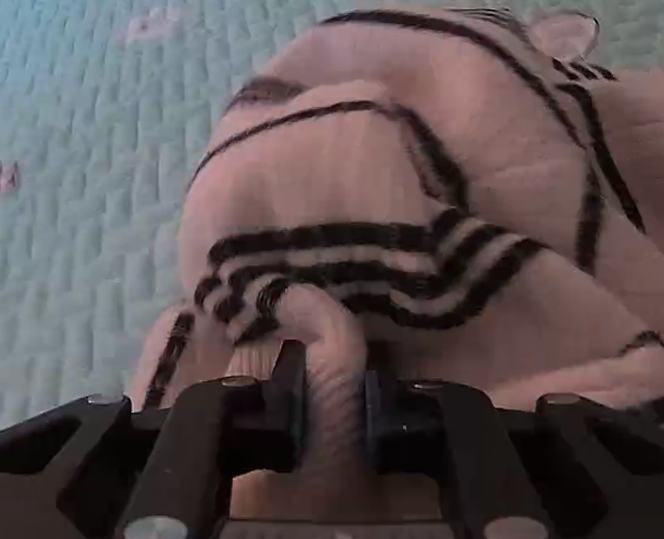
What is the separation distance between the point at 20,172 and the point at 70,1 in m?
0.23

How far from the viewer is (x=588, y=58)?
29.7 centimetres

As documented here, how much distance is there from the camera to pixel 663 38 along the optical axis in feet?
0.96

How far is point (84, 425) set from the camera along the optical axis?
80 mm

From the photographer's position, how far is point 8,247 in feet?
0.99

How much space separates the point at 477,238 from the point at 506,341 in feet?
0.07

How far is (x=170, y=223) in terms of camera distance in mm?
289

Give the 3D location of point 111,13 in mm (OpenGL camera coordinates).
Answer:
(-181, 204, -443)

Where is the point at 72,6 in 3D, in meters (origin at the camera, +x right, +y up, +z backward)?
(-0.233, 0.229, -0.473)

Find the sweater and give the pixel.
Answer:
[502,209]

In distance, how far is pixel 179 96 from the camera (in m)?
0.35

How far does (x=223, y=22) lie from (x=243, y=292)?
0.32 m

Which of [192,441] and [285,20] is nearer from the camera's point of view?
[192,441]

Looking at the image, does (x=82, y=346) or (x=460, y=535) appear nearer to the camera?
(x=460, y=535)

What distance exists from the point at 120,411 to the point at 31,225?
0.866 ft

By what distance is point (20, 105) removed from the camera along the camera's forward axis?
1.282ft

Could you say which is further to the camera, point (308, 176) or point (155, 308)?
point (155, 308)

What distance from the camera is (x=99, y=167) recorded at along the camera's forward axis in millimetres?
327
